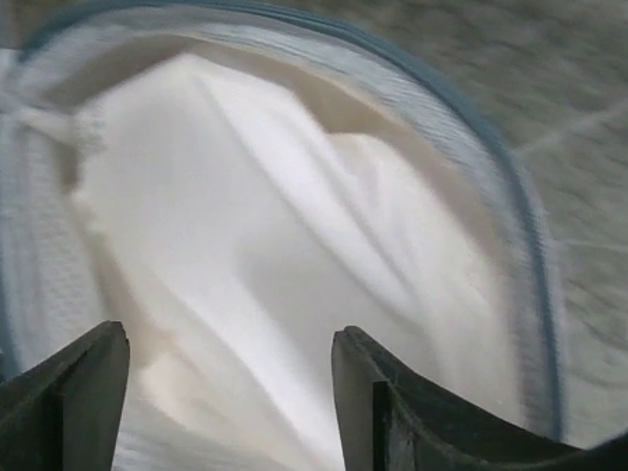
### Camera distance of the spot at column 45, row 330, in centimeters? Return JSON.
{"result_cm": 18.0}

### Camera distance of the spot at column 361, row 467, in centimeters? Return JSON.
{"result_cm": 11.2}

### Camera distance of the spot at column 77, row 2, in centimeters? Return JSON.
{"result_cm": 26.6}

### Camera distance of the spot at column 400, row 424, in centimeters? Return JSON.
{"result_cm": 8.4}

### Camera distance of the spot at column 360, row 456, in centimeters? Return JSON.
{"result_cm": 11.1}

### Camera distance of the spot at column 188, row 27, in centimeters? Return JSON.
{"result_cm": 16.0}

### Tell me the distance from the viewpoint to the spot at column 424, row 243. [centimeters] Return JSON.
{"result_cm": 15.5}

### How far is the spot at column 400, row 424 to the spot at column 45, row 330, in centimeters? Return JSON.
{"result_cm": 13.5}

